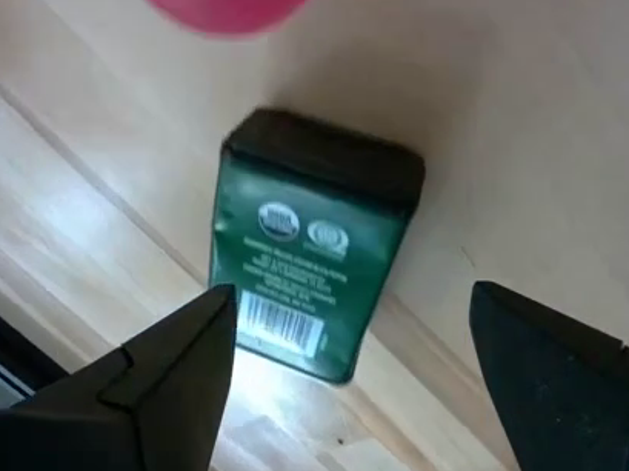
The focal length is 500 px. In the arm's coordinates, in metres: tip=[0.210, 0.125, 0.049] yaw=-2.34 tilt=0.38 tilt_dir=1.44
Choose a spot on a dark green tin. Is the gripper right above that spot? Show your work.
Dark green tin: pixel (312, 248)
Going straight down, the gripper lands at: (382, 224)
Gap right in the picture ≈ -0.021 m
Gap up in the picture ≈ -0.013 m
Picture right, in the arm's axes = (cos(yaw), sin(yaw)) = (cos(-2.34), sin(-2.34)) = (-0.696, -0.718)
Picture up, in the arm's axes = (-sin(yaw), cos(yaw)) = (0.718, -0.696)
Move = gap right × picture right + gap up × picture up = -0.021 × (-0.696, -0.718) + (-0.013) × (0.718, -0.696) = (0.005, 0.024) m
Target = tip + move = (0.210, 0.125) + (0.005, 0.024) = (0.215, 0.149) m
Distance to move = √(0.005² + 0.024²) = 0.025 m
Lined up (within 0.02 m)? 0.025 ≥ 0.02, so no
